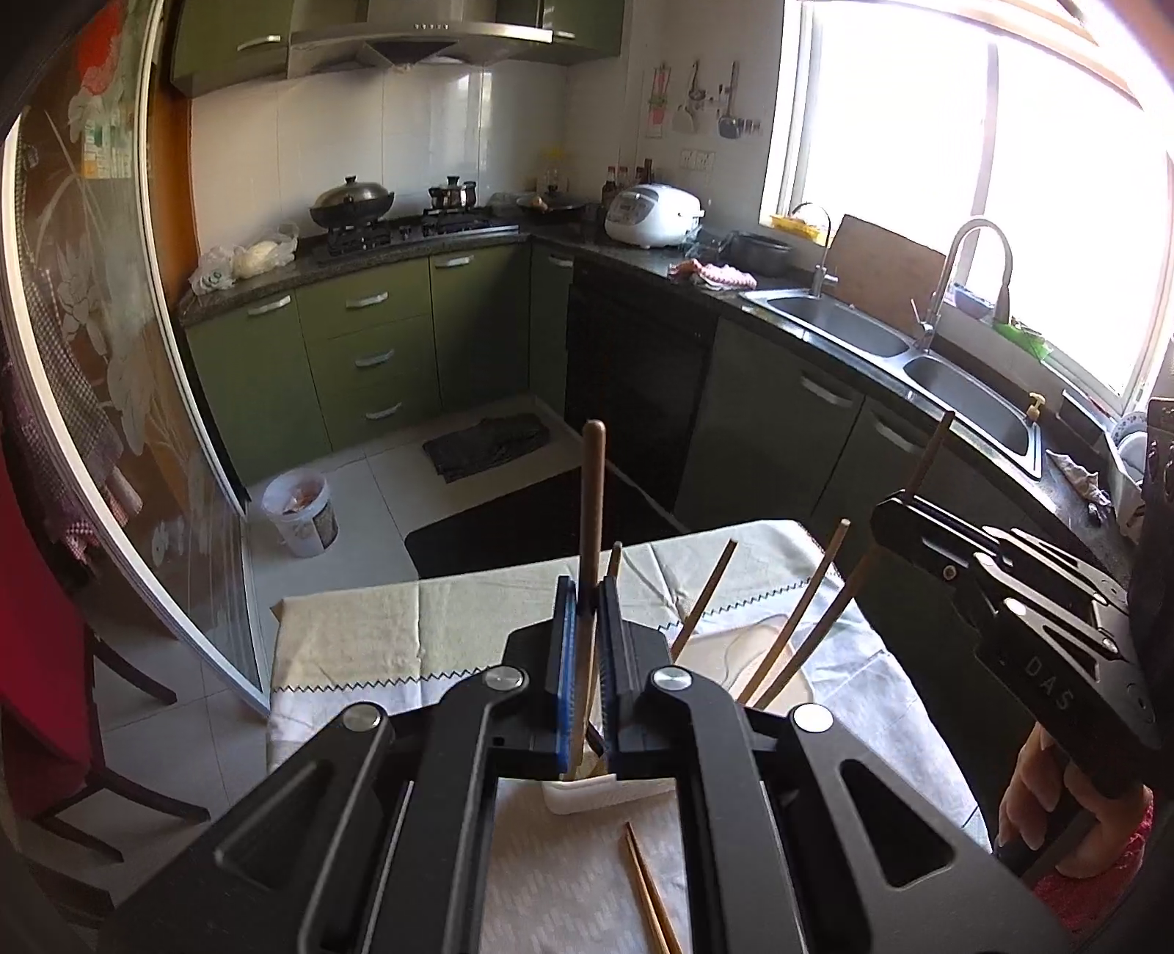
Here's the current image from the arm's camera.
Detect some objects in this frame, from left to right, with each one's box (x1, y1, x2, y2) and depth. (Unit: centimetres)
- white plastic bag: [233, 222, 299, 279], 115.7 cm
- white plastic bucket: [261, 469, 338, 558], 127.4 cm
- cooking pot: [310, 176, 394, 230], 115.7 cm
- black floor mat: [405, 469, 679, 579], 145.4 cm
- black floor mat: [423, 412, 550, 483], 173.9 cm
- cooking pot: [429, 175, 477, 210], 143.1 cm
- white rice cooker: [605, 184, 704, 248], 121.9 cm
- cooking pot: [718, 231, 792, 277], 120.1 cm
- wooden cutting board: [827, 215, 945, 338], 99.1 cm

